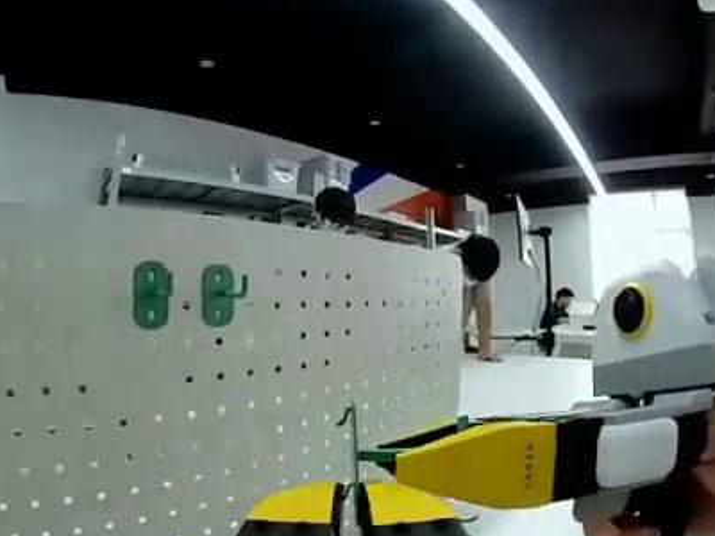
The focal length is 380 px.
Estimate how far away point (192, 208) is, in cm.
258.4
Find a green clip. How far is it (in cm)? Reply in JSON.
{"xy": [218, 279], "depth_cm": 26.4}
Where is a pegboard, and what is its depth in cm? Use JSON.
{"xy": [86, 470], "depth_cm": 19.0}
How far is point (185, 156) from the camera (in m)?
2.586
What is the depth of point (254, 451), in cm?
28.3
